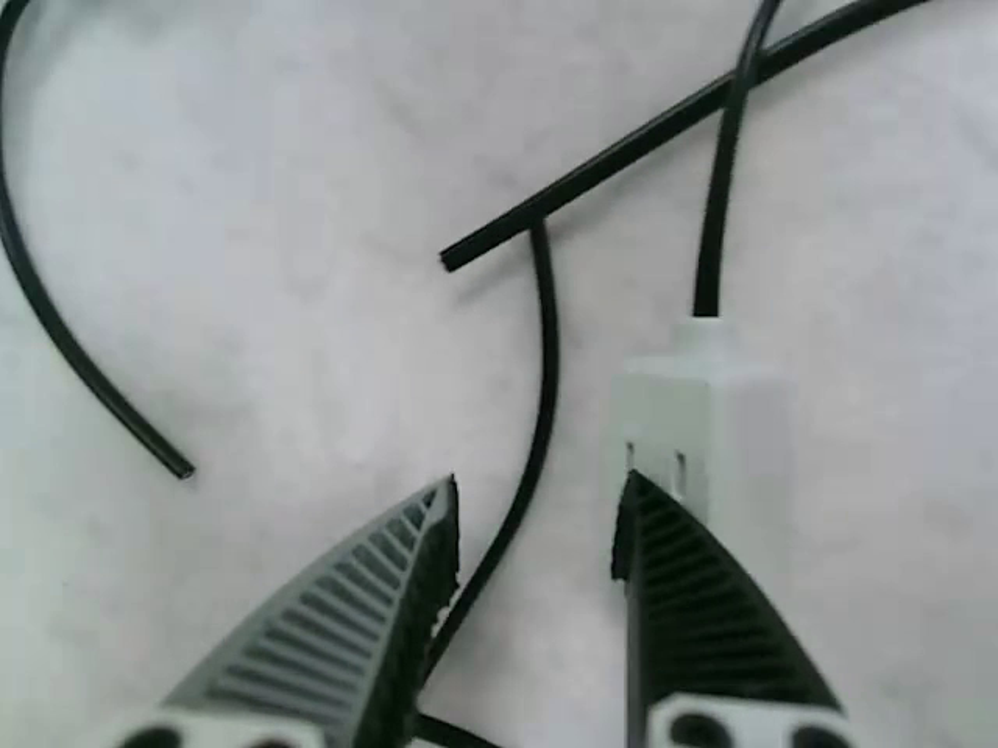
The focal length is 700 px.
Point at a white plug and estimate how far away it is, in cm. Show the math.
Position in the image: (697, 412)
Endpoints: (606, 459), (791, 463)
Span in pixels = sqrt((791 - 606)^2 + (463 - 459)^2) = 185 px
Real span ≈ 3.6 cm
Depth = focal length * real span / span in pixels = 700 * 3.6 / 185 = 13.6 cm
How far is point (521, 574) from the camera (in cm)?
15.0
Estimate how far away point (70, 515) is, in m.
0.169
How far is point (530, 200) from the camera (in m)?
0.135
